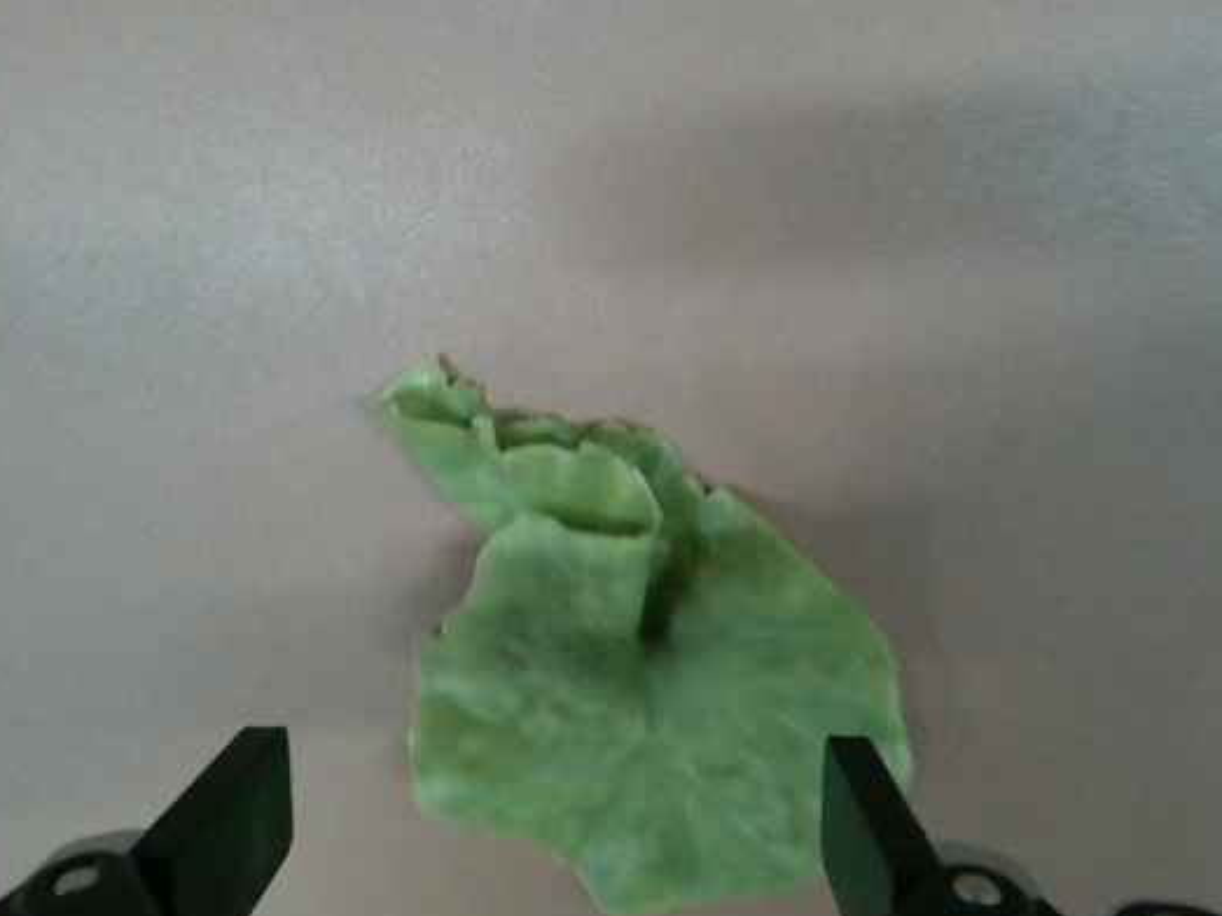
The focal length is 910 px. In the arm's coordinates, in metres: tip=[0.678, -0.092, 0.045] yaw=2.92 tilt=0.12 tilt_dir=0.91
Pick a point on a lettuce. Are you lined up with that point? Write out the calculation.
Lettuce: at (643, 685)
Where the gripper would land: (578, 677)
Error right in the image ≈ 0.015 m
Error up in the image ≈ -0.004 m
Image right, in the arm's axes = (cos(yaw), sin(yaw)) = (cos(2.92), sin(2.92)) = (-0.976, 0.220)
Image up, in the arm's axes = (-sin(yaw), cos(yaw)) = (-0.220, -0.976)
Move = error right × image right + error up × image up = 0.015 × (-0.976, 0.220) + (-0.004) × (-0.220, -0.976) = (-0.014, 0.007) m
Goal = tip + move = (0.678, -0.092) + (-0.014, 0.007) = (0.664, -0.085) m
Distance to move = √((-0.014)² + 0.007²) = 0.016 m
Lined up (within 0.02 m)? 0.016 < 0.02, so yes
